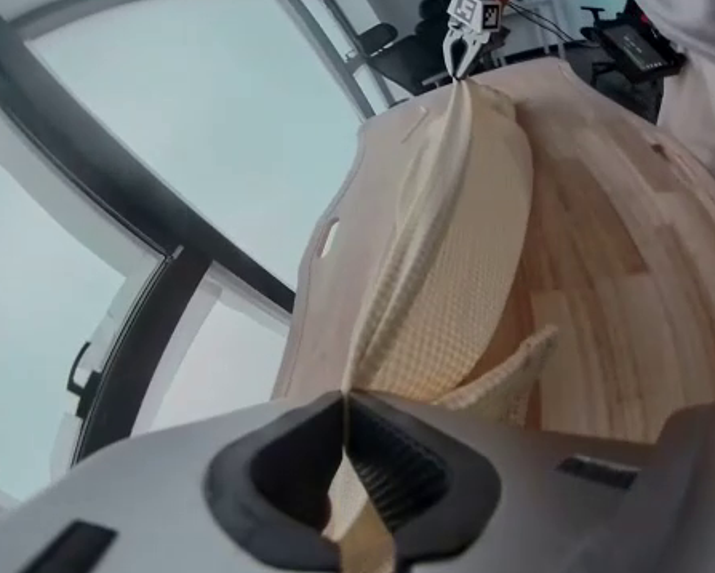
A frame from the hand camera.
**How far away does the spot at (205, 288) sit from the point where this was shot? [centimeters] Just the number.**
60.9

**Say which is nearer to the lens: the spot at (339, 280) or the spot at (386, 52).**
spot at (339, 280)

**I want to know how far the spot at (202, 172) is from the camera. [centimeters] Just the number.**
63.3

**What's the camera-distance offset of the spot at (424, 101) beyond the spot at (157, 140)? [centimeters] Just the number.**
19.6

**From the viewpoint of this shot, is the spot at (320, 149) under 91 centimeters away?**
No

